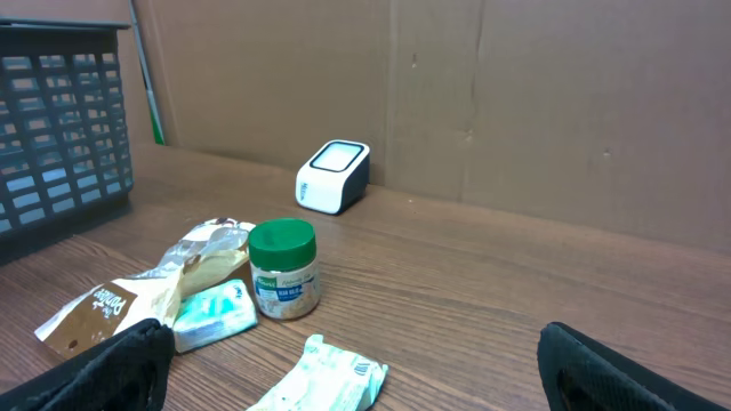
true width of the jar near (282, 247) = 2.5 inches.
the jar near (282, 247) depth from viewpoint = 13.5 inches.
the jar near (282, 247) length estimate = 3.9 inches.
